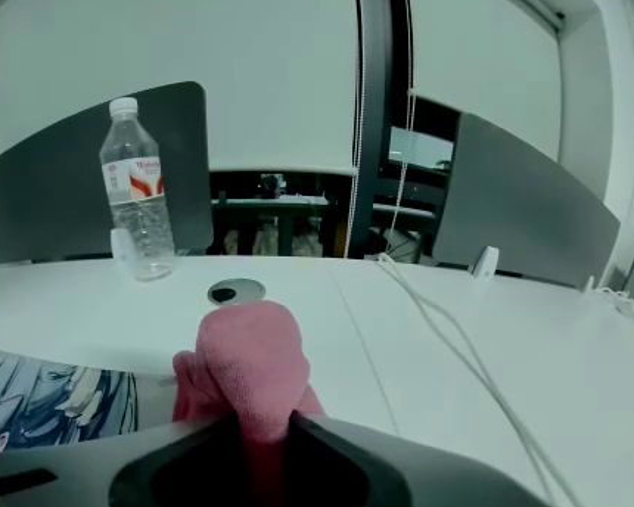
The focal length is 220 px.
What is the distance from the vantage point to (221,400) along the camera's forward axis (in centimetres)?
8.9

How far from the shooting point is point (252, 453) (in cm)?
7.6

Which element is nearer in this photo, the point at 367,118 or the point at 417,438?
the point at 417,438

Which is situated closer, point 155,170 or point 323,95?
point 155,170

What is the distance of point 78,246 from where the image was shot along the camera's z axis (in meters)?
0.261

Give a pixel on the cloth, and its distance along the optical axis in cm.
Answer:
[241,357], 9.8 cm

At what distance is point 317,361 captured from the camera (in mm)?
157

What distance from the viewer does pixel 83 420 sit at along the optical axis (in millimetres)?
64

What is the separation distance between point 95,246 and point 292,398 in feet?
1.362

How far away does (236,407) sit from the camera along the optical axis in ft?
0.269

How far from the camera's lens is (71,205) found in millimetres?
237

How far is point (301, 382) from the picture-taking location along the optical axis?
0.099 m

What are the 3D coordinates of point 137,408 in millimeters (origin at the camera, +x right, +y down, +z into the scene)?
(-108, 94, 87)

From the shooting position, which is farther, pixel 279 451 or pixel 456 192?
pixel 456 192

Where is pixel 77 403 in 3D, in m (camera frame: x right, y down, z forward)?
(-0.156, 0.094, 0.072)

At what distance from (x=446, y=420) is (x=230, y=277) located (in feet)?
0.870

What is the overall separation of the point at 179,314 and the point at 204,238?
0.147 m

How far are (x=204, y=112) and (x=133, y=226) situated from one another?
17.4 centimetres
